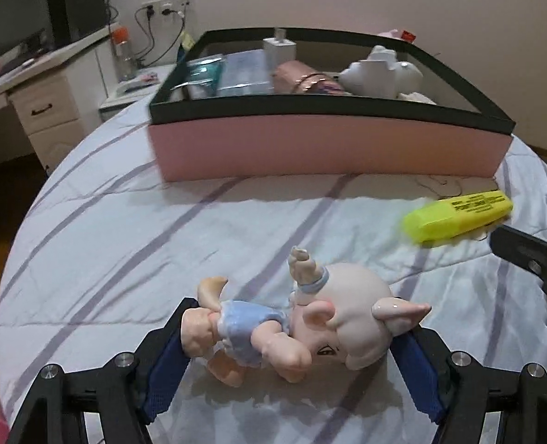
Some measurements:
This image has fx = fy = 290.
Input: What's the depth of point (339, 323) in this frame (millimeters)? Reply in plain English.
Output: Seen from the camera, point (339, 323) lies at a depth of 80 mm.
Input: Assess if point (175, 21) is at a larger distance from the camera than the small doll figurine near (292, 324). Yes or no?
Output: yes
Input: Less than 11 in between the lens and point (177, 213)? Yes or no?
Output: yes
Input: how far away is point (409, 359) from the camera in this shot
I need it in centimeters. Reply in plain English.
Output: Point (409, 359) sits 8.0 cm from the camera.
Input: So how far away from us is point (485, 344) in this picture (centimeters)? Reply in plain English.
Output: In camera coordinates, point (485, 344) has a depth of 10.5 cm.
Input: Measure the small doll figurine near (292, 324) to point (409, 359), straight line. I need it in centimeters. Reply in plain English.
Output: The direct distance between the small doll figurine near (292, 324) and point (409, 359) works out to 4.2 cm.
